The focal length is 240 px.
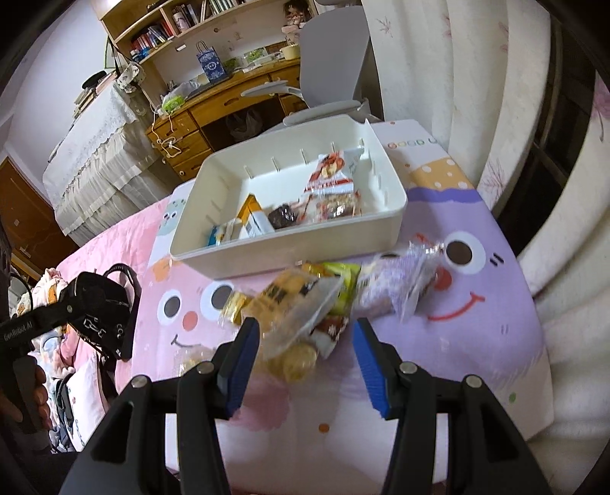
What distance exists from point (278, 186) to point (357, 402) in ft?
1.223

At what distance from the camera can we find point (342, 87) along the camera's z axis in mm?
620

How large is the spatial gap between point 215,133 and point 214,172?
1135mm

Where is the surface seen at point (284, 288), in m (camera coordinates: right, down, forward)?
(-0.022, 0.027, 0.241)

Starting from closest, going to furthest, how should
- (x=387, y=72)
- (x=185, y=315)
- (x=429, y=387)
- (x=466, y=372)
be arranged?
(x=429, y=387) < (x=466, y=372) < (x=185, y=315) < (x=387, y=72)

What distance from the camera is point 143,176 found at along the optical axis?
117.3 cm

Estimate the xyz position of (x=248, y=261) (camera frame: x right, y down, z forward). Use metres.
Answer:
(-0.075, -0.001, 0.298)

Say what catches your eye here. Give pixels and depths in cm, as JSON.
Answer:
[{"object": "white bin", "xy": [305, 251], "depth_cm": 28.3}]

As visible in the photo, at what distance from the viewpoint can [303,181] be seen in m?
0.407

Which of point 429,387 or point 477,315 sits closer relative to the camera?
point 429,387

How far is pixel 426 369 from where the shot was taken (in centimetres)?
21.3

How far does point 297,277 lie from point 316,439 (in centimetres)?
18.8

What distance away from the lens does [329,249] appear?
0.923 ft

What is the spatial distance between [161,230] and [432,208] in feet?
1.838

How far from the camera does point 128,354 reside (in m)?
0.469

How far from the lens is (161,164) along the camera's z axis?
1.264 meters

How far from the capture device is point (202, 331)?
0.312m

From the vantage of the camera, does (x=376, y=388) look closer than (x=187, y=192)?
Yes
